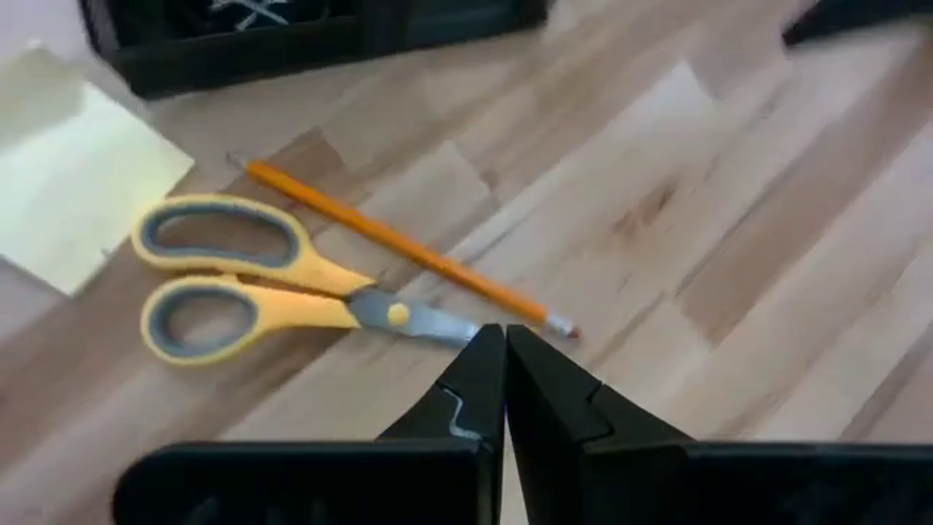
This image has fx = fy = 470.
Q1. Which image half, right or left, should the arm drop a lid in so it shares a side with the orange pencil at (267, 174)?
A1. left

Q2. From the camera's view, if the gripper moved a little rightward, would the space between it and the orange pencil at (267, 174) get larger or smaller?
A2. larger

Q3. Which direction in the camera image, right or left, would you advise sending the gripper so it ends up farther from the orange-handled scissors at (368, 306)?
A3. right

